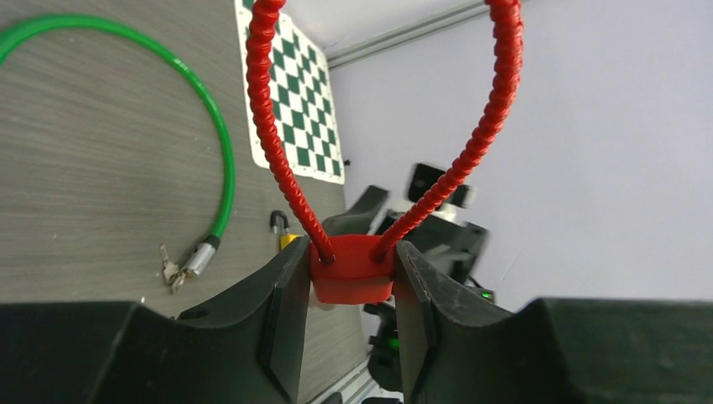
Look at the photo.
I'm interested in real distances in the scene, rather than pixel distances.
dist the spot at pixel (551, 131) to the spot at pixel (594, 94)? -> 10.5 centimeters
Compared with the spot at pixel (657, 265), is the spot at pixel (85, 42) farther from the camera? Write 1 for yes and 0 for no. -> 0
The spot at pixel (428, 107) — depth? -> 84.3 centimeters
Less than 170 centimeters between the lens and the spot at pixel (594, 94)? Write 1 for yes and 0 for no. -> 1
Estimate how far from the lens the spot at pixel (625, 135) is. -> 68.7 centimeters
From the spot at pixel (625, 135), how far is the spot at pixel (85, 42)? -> 84.8 centimeters
